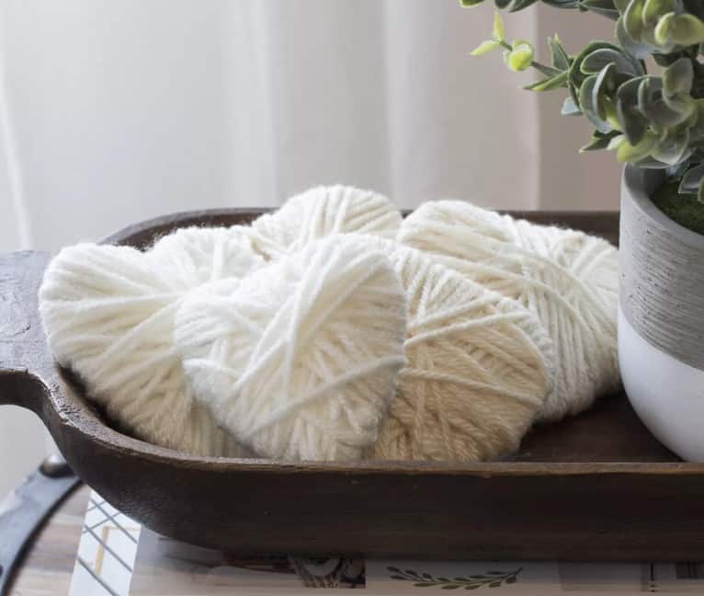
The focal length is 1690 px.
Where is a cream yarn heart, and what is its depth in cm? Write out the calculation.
Location: (299, 349)
Endpoints: (203, 401), (403, 298)
Size in the image = √((403 − 203)² + (401 − 298)²) = 225 px
Actual size ≈ 9.8 cm
Depth = focal length × actual size ÷ size in the image = 1690 × 9.8 ÷ 225 = 73.6 cm
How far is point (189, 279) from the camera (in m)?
0.804
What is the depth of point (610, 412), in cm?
83.0
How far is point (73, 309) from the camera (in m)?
0.764
